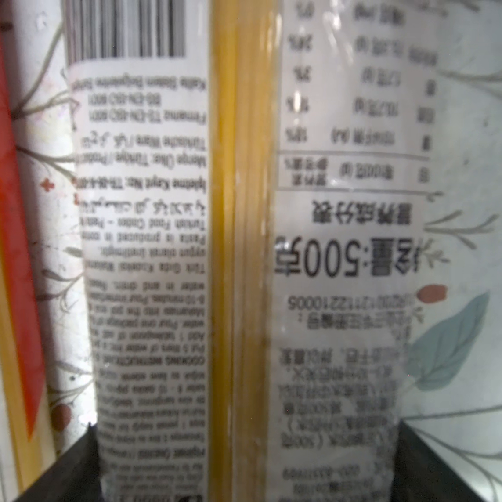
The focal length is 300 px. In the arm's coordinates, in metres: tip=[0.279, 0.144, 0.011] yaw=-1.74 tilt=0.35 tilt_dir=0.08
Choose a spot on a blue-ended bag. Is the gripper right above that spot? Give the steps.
Blue-ended bag: pixel (245, 273)
Going straight down, the gripper lands at: (247, 425)
Gap right in the picture ≈ 0.002 m
Gap up in the picture ≈ 0.050 m
Picture right, in the arm's axes = (cos(yaw), sin(yaw)) = (cos(-1.74), sin(-1.74)) = (-0.168, -0.986)
Picture up, in the arm's axes = (-sin(yaw), cos(yaw)) = (0.986, -0.168)
Move = gap right × picture right + gap up × picture up = 0.002 × (-0.168, -0.986) + 0.050 × (0.986, -0.168) = (0.049, -0.010) m
Goal = tip + move = (0.279, 0.144) + (0.049, -0.010) = (0.328, 0.134) m
Distance to move = √(0.049² + (-0.010)²) = 0.050 m
Lined up (within 0.02 m)? 0.050 ≥ 0.02, so no
